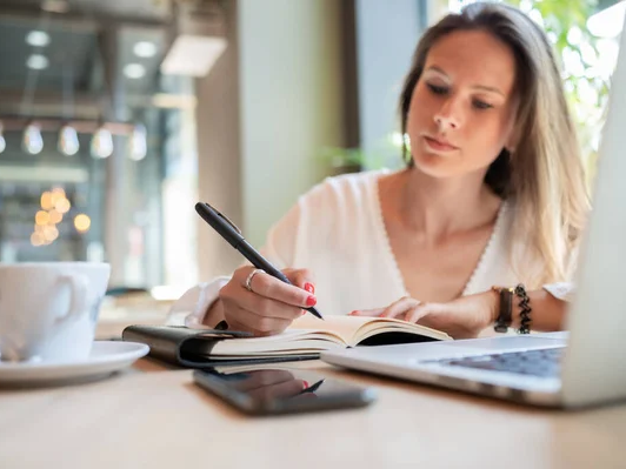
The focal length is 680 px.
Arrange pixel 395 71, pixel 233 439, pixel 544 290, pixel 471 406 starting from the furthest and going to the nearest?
pixel 395 71, pixel 544 290, pixel 471 406, pixel 233 439

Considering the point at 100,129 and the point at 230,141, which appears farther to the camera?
the point at 100,129

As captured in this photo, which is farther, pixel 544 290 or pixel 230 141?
pixel 230 141

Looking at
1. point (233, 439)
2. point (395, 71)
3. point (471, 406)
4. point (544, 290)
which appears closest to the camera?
point (233, 439)

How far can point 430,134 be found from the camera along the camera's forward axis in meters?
1.46

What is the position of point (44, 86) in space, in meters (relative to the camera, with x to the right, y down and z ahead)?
(-2.67, -1.47, 6.68)

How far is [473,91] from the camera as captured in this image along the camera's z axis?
145 cm

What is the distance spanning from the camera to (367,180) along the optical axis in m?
1.79

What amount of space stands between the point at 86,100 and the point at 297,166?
3608mm

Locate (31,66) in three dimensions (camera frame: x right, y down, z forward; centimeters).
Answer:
(-278, -166, 664)

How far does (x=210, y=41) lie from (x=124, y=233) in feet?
10.7

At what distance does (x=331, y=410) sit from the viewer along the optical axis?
43cm

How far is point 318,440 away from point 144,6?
245 inches

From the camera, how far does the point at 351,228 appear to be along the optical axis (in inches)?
65.7

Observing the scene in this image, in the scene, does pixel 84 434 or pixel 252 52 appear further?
pixel 252 52

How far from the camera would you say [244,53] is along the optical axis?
3.61 m

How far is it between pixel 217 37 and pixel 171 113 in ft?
10.7

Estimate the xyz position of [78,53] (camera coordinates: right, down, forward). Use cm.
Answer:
(-228, -176, 654)

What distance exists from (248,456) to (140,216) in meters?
6.85

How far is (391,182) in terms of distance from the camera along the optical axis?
1.76 meters

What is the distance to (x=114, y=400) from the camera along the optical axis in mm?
513

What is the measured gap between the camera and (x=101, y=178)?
22.1ft

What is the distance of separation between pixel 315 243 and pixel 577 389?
4.14 ft
